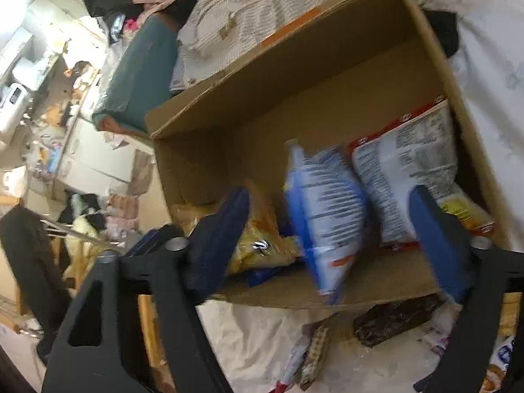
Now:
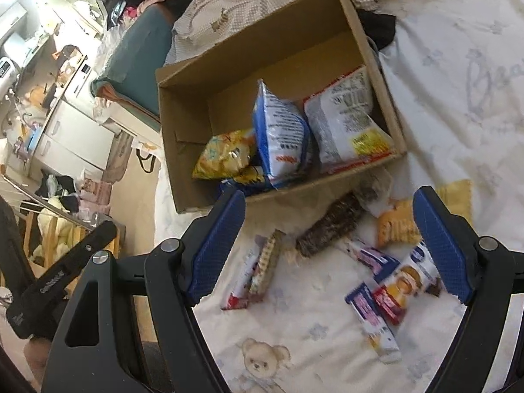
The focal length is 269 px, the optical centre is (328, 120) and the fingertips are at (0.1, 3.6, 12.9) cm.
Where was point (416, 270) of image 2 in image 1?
[503, 369]
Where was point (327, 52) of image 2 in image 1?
[378, 74]
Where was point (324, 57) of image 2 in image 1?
[377, 80]
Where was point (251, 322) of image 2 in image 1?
out of view
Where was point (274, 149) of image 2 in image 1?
[325, 251]
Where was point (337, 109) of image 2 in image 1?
[407, 171]
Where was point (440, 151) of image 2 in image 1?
out of view
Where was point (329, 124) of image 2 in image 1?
[395, 191]
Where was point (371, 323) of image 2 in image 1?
out of view
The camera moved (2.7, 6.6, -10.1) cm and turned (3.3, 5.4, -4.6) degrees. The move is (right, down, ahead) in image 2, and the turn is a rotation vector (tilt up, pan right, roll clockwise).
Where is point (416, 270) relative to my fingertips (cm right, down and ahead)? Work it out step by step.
Match in image 1: (503, 369)
Lens distortion: too large to triangulate
Estimated depth ≈ 19.4 cm
Right of the camera ≈ 7.5 cm
Down from the camera ≈ 12.7 cm
From the fingertips = (right, down, depth) − fingertips = (7.5, 12.7, 19.4) − (0.1, 3.6, 12.9) = (7.4, 9.1, 6.5) cm
Is that point where the fingertips would close? no
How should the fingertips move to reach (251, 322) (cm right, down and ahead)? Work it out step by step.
Match in image 1: out of view, so can't triangulate
Estimated depth ≈ 25.2 cm
Right of the camera ≈ -9.5 cm
Down from the camera ≈ 24.9 cm
From the fingertips = (right, down, depth) − fingertips = (-9.5, 24.9, 25.2) − (0.1, 3.6, 12.9) = (-9.6, 21.3, 12.3) cm
Is that point where the fingertips would close? no
